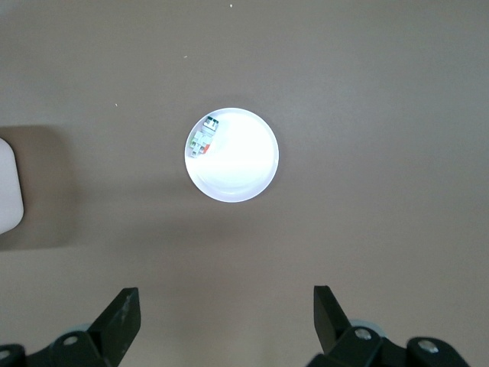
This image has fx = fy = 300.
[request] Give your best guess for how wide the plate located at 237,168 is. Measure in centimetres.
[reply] 18.3 centimetres
